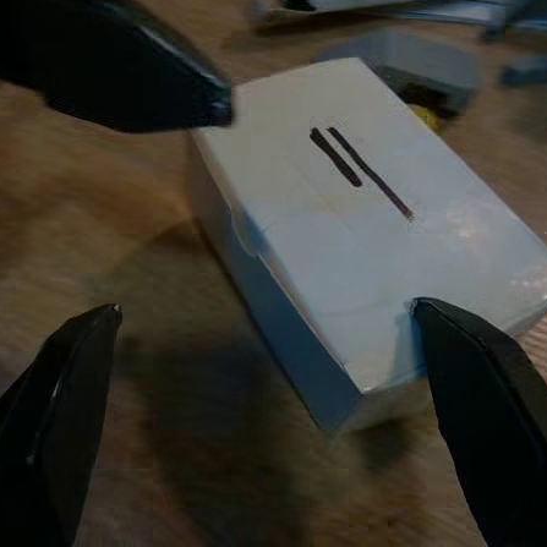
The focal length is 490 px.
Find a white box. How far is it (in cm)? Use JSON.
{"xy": [327, 260], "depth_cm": 12.5}
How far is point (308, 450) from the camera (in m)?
0.135
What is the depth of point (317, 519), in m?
0.124
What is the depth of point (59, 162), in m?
0.219
